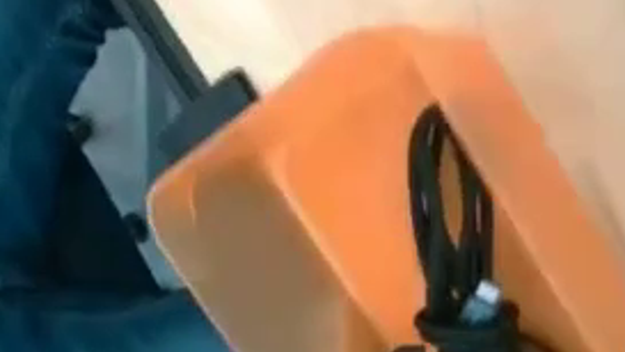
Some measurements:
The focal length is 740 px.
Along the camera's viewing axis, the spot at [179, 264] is 10.8 inches out.
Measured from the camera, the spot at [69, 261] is 33.1 inches away.
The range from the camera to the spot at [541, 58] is 9.6 inches.
